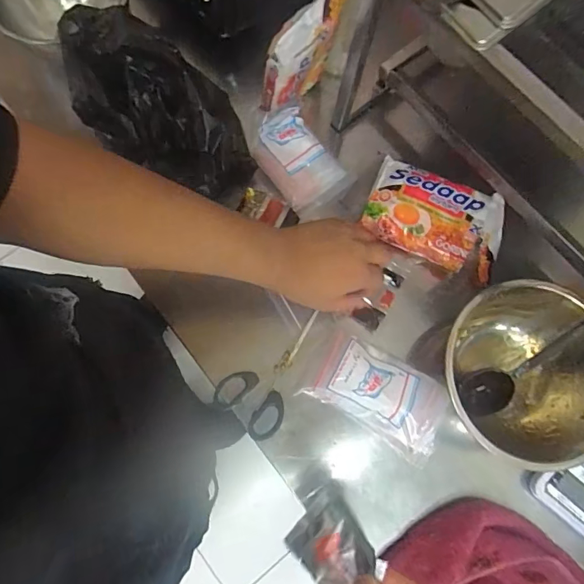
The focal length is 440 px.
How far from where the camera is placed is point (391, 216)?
492 millimetres

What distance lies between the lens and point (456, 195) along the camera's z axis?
1.617ft

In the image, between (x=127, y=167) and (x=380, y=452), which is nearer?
(x=127, y=167)

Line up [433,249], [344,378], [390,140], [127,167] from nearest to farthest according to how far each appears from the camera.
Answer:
[127,167] < [344,378] < [433,249] < [390,140]

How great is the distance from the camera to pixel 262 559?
1206 millimetres

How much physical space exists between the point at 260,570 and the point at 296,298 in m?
1.07

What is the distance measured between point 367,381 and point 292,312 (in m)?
0.11

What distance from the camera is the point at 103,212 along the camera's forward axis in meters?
0.31

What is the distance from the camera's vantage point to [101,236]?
0.32 m

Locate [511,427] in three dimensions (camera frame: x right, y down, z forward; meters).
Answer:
(0.230, 0.142, 0.459)

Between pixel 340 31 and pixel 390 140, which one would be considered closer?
pixel 340 31

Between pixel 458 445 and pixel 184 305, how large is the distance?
39.8 cm

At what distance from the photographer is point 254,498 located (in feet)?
4.17

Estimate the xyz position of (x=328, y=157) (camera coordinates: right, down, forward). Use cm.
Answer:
(4.3, -15.8, 51.6)

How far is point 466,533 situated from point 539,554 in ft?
0.25

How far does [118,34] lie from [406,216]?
1.160 ft

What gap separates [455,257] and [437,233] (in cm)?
3.3

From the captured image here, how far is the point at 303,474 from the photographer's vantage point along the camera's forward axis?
0.45 m

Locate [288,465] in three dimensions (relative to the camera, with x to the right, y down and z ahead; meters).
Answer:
(-0.003, 0.179, 0.453)

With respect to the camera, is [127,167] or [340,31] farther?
[340,31]

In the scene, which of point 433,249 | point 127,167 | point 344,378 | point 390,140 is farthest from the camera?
point 390,140

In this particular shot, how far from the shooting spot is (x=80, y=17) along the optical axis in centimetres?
45.0

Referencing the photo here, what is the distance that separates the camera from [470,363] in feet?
1.59
